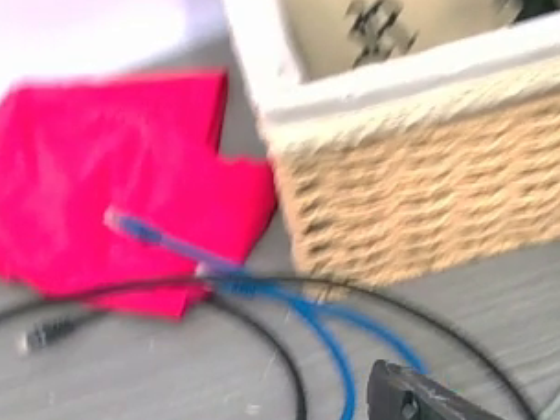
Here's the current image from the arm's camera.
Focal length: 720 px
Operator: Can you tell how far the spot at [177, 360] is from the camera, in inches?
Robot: Approx. 18.6 inches.
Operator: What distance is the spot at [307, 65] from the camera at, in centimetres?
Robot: Approx. 54.9 centimetres.
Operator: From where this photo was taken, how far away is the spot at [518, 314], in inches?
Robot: Approx. 18.0 inches.
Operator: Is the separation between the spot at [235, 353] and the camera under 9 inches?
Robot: Nope.
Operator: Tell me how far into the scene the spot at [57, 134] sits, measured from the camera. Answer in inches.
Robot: Approx. 23.6 inches.
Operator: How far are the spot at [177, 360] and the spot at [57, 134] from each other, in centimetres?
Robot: Approx. 23.8 centimetres.
